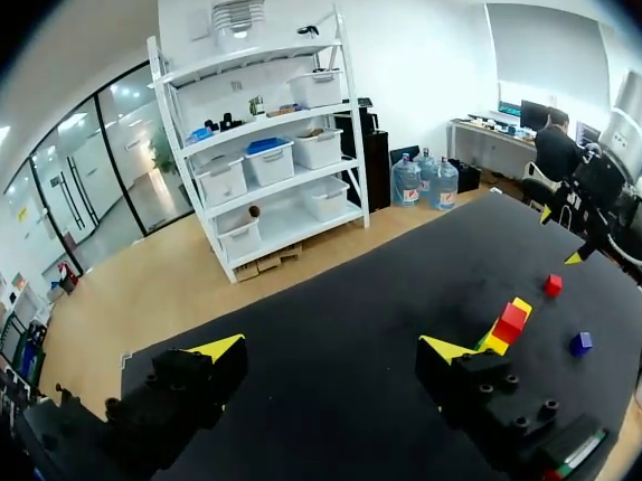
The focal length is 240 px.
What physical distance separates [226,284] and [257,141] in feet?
3.456

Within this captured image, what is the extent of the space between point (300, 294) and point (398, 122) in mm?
2150

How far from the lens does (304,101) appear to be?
1.269m

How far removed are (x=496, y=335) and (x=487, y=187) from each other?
2.709 metres

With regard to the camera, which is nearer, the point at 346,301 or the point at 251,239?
the point at 346,301

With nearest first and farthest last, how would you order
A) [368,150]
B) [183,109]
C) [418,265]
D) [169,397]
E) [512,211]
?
[169,397], [418,265], [512,211], [183,109], [368,150]

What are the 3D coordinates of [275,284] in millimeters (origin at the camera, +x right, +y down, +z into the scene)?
(-306, 294, 1544)

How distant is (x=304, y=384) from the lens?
0.283 m

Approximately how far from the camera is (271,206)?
1.991 metres

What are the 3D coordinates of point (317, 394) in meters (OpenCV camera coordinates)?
(-0.007, 0.206, 0.268)

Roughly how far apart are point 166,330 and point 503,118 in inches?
151.57

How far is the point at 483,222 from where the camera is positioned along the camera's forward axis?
51.6cm

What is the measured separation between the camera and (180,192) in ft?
8.735

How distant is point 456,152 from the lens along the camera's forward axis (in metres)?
2.421

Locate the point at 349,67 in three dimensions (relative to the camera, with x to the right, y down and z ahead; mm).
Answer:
(164, -1088, 1178)

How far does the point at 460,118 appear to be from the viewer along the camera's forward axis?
7.104ft

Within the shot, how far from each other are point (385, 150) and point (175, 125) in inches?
64.36

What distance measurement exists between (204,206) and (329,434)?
57.90 inches

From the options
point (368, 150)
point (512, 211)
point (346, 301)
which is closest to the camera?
point (346, 301)

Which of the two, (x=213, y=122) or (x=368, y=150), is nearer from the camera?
(x=213, y=122)

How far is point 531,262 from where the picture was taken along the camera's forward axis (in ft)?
1.207

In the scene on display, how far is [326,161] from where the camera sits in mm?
1539

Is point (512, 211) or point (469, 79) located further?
point (469, 79)
